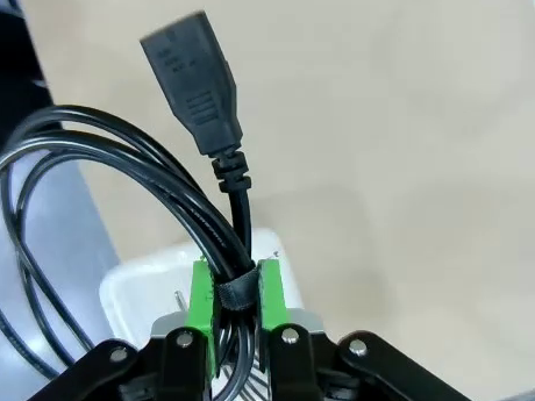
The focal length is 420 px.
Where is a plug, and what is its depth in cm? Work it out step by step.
Pixel: (188, 64)
Edges: (169, 103), (230, 74)
Apparent span = √((230 − 169)² + (103 − 74)²) = 68 px
True span ≈ 2.2 cm
Depth = focal length × true span / apparent span = 420 × 2.2 / 68 = 13.6 cm
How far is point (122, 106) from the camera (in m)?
0.506
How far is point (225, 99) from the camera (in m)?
0.133
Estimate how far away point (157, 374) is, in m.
0.095
